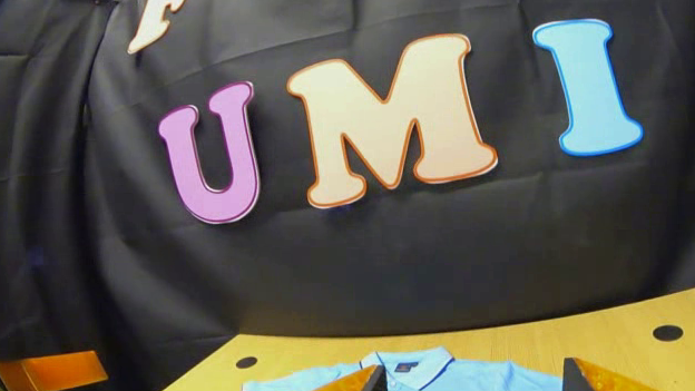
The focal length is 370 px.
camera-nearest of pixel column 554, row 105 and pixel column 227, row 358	pixel column 554, row 105
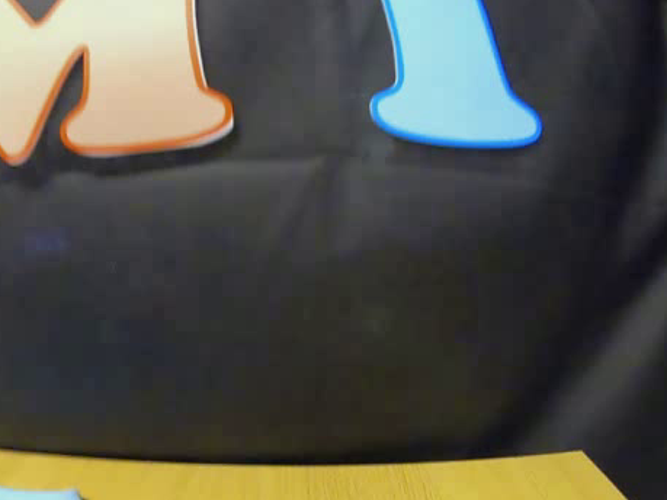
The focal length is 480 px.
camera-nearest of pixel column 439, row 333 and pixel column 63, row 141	pixel column 63, row 141
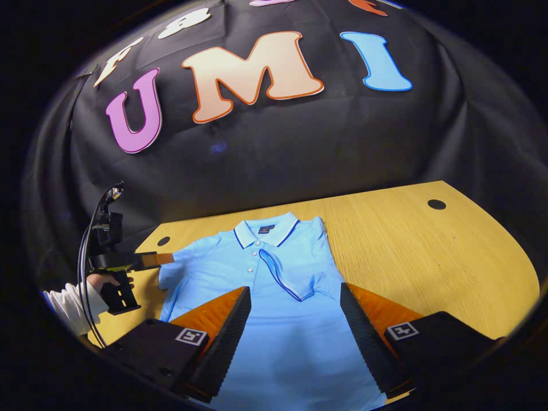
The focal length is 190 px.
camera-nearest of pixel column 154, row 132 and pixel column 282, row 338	pixel column 282, row 338
